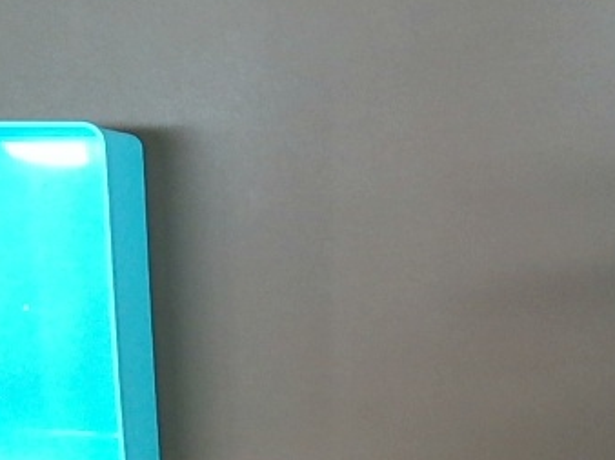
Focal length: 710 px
Query: what depth is the spot at (428, 193) at
Result: ~22.7 inches
Query: Camera distance of the spot at (272, 286)?
Result: ~23.8 inches
Query: How far away does the spot at (97, 315) sit from the point where this was shot?
Result: ~24.8 inches
